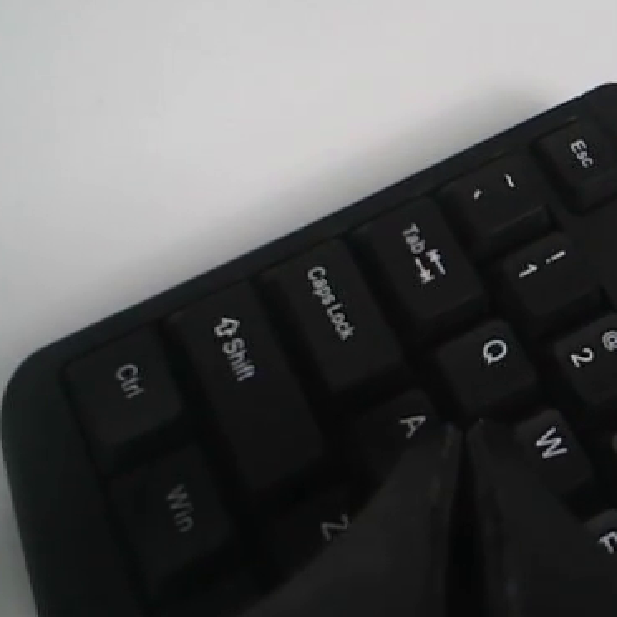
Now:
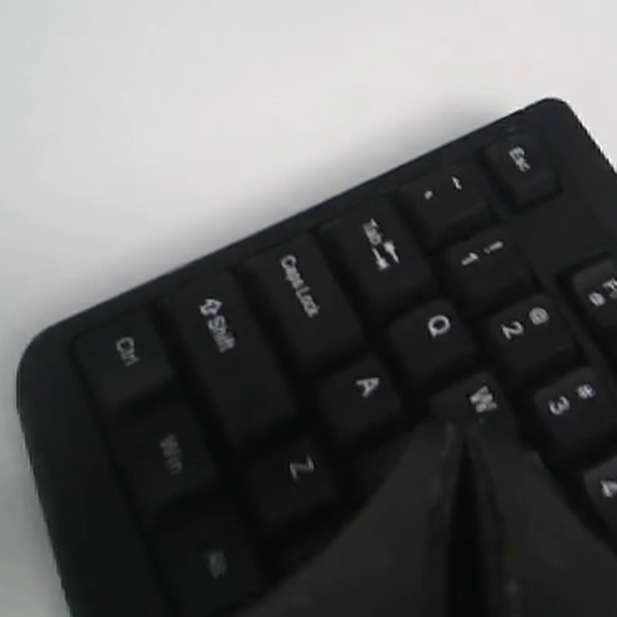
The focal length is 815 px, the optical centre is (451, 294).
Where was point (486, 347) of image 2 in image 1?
[551, 377]
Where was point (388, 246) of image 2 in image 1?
[433, 255]
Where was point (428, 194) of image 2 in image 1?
[477, 194]
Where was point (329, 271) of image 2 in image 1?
[363, 286]
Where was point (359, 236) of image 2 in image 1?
[398, 243]
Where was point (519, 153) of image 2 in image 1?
[581, 146]
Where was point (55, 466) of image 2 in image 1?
[43, 519]
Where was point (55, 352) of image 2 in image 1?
[45, 380]
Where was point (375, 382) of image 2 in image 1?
[421, 420]
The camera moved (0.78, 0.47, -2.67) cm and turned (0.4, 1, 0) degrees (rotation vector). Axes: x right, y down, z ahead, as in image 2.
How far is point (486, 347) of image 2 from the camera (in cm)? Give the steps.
In image 1: (551, 377)
Lens distortion: small
Without the rotation = (551, 377) rotated by (-0.4, -1, 0) degrees = (537, 383)
Shift in x = 537 - 486 = 51 px
Pixels from centre = 537 - 451 = 86 px
Depth = (focal length * move right - pixels from centre * move ahead) / shift = (815 * 0.78 - 86 * (-2.67)) / 51 = (635.7 - (-229.62)) / 51 = 865.32 / 51 = 17.0 cm
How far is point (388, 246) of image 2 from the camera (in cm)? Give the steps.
In image 1: (433, 255)
Lens distortion: small
Without the rotation = (433, 255) rotated by (-0.4, -1, 0) degrees = (419, 261)
Shift in x = 419 - 388 = 31 px
Pixels from centre = 419 - 451 = -32 px
Depth = (focal length * move right - pixels from centre * move ahead) / shift = (815 * 0.78 - (-32) * (-2.67)) / 31 = (635.7 - 85.44) / 31 = 550.26 / 31 = 17.8 cm
